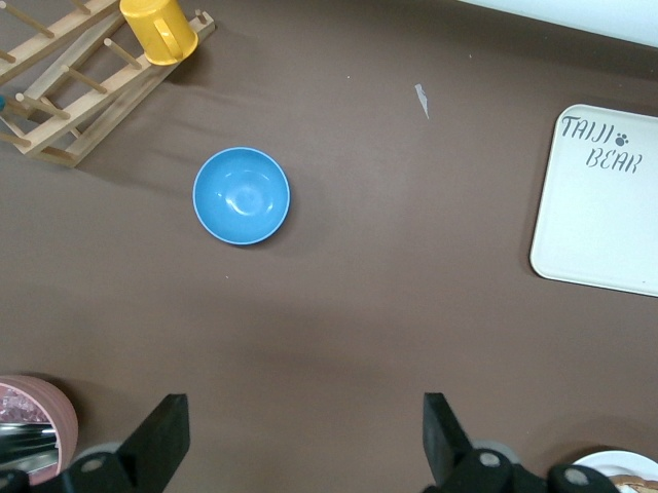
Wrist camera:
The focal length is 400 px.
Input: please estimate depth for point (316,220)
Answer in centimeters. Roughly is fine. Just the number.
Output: 61
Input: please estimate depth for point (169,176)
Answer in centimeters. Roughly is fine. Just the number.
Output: 60
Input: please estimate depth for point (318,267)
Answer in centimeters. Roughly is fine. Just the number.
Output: 61
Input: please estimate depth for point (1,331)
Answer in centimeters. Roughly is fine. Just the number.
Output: 62
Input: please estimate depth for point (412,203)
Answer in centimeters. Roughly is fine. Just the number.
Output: 60
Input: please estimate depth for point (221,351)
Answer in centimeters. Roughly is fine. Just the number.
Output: 62
